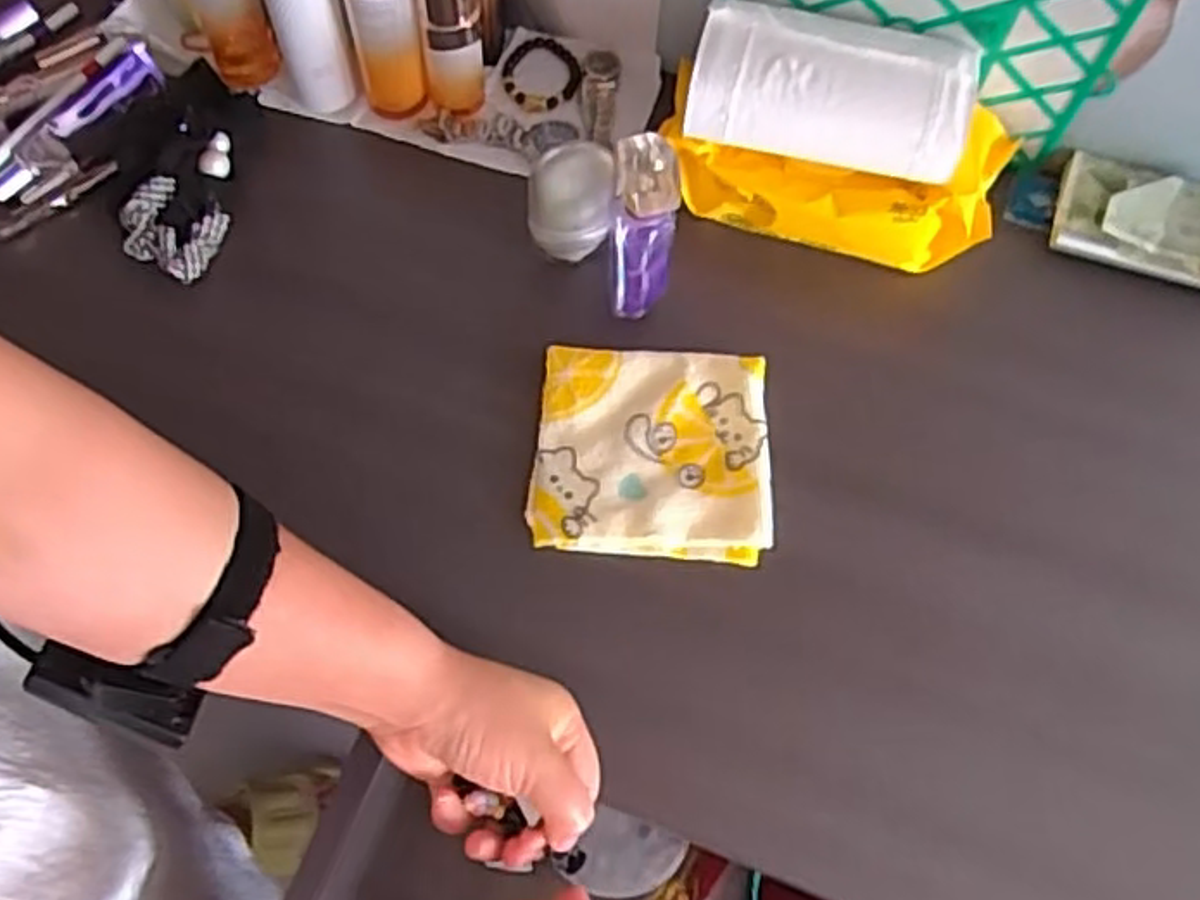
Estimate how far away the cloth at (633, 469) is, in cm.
57.1
